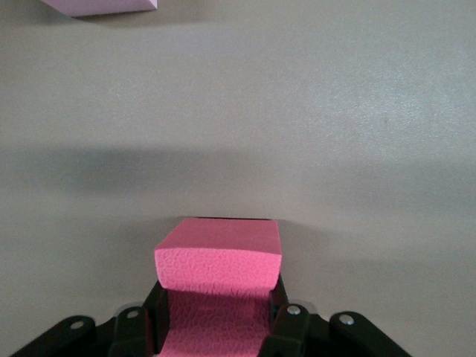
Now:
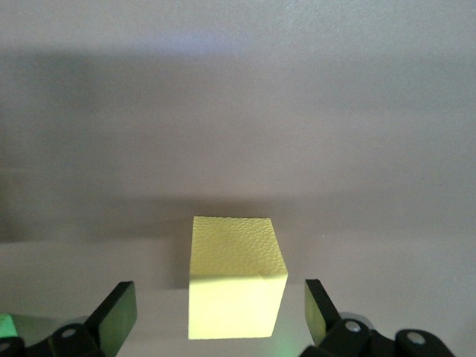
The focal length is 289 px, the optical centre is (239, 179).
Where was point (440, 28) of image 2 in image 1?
out of view
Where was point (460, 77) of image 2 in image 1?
out of view
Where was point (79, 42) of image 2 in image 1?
[404, 340]
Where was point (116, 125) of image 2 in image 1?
out of view
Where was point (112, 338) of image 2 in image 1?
on the gripper
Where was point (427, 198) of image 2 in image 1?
out of view
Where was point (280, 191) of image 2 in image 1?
out of view
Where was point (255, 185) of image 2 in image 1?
out of view
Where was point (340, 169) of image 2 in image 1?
out of view
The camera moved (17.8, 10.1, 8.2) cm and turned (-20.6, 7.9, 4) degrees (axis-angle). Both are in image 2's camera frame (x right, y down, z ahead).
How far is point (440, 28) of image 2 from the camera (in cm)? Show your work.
Same point in image 1: out of view, so can't triangulate
Estimated depth ≈ 16.8 cm
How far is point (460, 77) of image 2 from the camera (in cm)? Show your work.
Same point in image 1: out of view, so can't triangulate
Estimated depth ≈ 18.3 cm
